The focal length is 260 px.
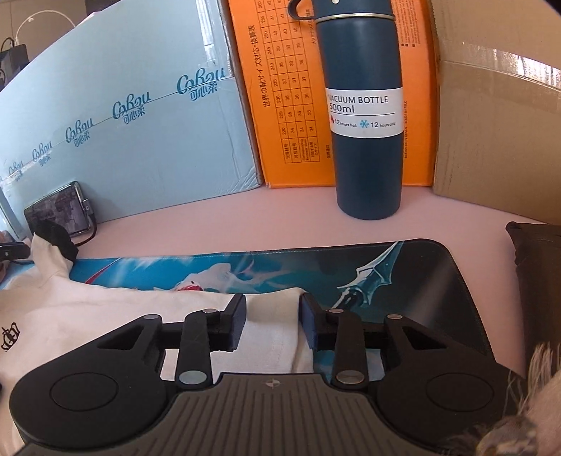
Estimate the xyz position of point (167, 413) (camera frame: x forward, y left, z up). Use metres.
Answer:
(0.042, 0.023, -0.039)

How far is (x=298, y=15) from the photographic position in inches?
7.44

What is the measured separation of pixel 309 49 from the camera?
0.732ft

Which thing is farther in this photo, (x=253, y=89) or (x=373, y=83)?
(x=253, y=89)

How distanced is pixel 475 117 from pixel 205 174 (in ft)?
0.998

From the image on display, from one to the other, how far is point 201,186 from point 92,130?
17.0cm

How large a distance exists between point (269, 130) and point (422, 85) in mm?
174

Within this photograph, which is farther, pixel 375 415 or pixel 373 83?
pixel 373 83

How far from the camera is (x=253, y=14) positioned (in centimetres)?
20.8

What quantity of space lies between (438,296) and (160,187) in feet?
1.062

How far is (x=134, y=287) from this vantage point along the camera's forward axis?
213 millimetres

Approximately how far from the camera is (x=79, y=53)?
7.98 inches

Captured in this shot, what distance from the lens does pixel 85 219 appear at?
1.024 feet

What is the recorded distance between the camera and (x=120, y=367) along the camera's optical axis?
2.06 inches

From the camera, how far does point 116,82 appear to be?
0.768 ft

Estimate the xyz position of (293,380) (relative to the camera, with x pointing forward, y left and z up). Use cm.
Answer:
(5.5, -0.3, -3.5)

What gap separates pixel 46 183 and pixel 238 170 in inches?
12.19

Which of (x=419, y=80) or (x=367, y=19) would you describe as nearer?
(x=367, y=19)

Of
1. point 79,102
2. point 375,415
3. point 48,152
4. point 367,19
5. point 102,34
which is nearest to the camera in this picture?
point 375,415

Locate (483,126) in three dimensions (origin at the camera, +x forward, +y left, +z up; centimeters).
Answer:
(18.2, -18.9, 9.5)

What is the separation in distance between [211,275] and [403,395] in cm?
18.7

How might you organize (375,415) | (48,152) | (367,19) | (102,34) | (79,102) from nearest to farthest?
(375,415)
(367,19)
(102,34)
(79,102)
(48,152)

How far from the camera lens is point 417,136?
0.243 m
